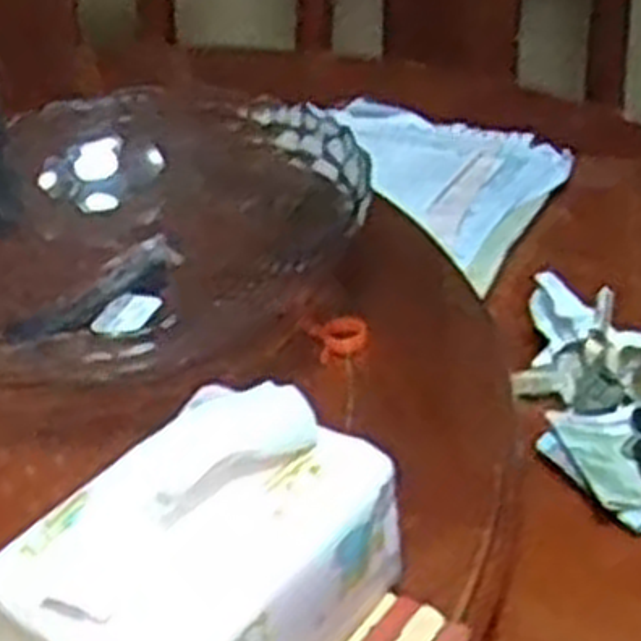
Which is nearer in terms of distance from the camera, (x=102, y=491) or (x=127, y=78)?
(x=102, y=491)

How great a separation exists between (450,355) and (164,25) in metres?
0.96

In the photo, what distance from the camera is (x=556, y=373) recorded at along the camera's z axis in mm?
665

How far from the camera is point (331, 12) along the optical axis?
5.418ft

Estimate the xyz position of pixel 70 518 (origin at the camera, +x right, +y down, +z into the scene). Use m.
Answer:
(-0.088, 0.070, 0.445)

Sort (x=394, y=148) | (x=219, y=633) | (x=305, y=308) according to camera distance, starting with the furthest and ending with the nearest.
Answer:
(x=394, y=148) → (x=305, y=308) → (x=219, y=633)

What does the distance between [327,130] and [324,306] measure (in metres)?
0.12

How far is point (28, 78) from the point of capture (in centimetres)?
158.6

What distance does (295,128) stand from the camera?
74.2cm

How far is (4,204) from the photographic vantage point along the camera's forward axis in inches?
29.86

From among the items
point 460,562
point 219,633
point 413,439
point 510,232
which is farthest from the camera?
point 510,232

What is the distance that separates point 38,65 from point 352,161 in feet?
3.21

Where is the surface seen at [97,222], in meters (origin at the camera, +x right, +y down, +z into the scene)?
(-0.143, -0.063, 0.793)

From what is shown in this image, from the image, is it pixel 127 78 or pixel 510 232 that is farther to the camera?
pixel 127 78

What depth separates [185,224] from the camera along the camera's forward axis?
0.77 meters

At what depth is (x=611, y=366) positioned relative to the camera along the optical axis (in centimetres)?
65.1

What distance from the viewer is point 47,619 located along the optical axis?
414 millimetres

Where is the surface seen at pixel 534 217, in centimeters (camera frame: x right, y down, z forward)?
(14.2, -6.9, 83.7)

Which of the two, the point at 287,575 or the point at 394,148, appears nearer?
the point at 287,575

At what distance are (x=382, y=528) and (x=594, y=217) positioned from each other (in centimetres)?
42.3

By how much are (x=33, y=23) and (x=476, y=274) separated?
39.12 inches

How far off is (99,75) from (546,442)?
3.449ft

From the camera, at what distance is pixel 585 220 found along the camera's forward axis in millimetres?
849
